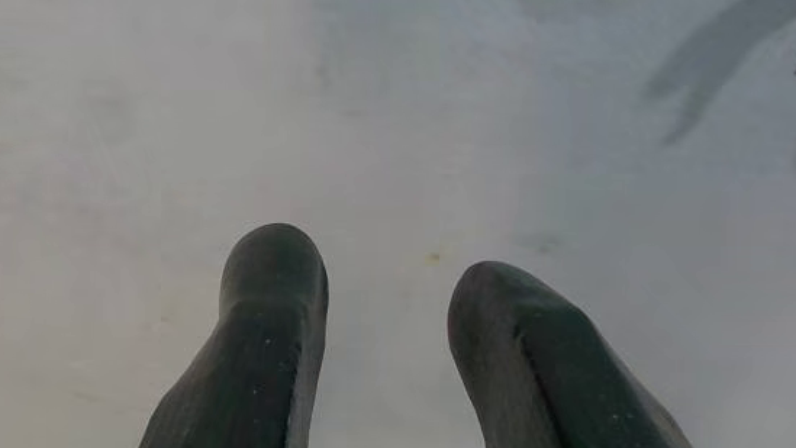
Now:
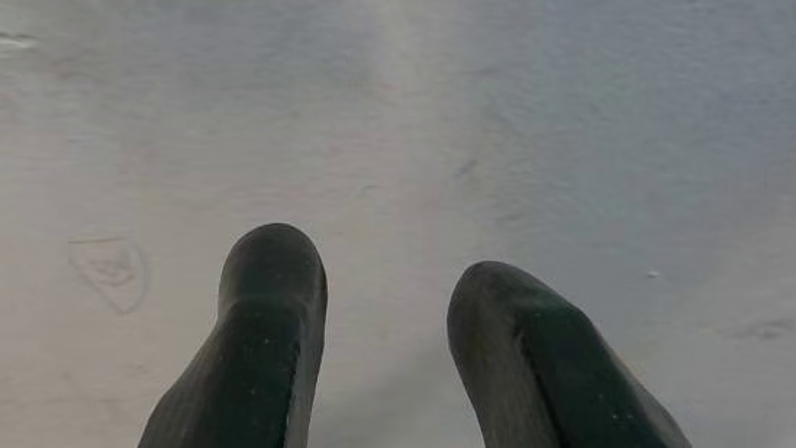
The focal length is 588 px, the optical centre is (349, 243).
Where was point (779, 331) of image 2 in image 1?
[513, 226]
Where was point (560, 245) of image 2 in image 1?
[328, 121]
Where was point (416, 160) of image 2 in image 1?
[223, 42]
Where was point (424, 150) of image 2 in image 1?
[227, 35]
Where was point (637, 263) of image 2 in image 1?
[385, 144]
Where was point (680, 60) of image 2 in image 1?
out of view
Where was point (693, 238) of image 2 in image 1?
[421, 128]
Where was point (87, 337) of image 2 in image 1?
[32, 154]
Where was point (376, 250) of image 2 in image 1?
[207, 109]
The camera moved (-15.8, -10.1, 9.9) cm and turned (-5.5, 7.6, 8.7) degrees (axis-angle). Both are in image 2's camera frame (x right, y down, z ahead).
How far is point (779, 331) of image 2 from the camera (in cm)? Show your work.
In image 1: (513, 226)
Lens distortion: small
Corrected for the turn = (513, 226) rotated by (5.5, -7.6, -8.7) degrees = (424, 152)
Shift in x = 424 - 779 = -355 px
Pixels from centre = 424 - 349 = 75 px
Depth = (focal length * move right - pixels from centre * move ahead) / shift = (588 * (-15.8) - 75 * 9.9) / (-355) = (-9290.4 - 742.5) / (-355) = -10032.9 / (-355) = 28.3 cm
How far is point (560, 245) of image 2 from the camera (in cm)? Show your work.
In image 1: (328, 121)
Lens distortion: small
Corrected for the turn = (328, 121) rotated by (5.5, -7.6, -8.7) degrees = (224, 69)
Shift in x = 224 - 560 = -336 px
Pixels from centre = 224 - 349 = -125 px
Depth = (focal length * move right - pixels from centre * move ahead) / shift = (588 * (-15.8) - (-125) * 9.9) / (-336) = (-9290.4 - (-1237.5)) / (-336) = -8052.9 / (-336) = 24.0 cm
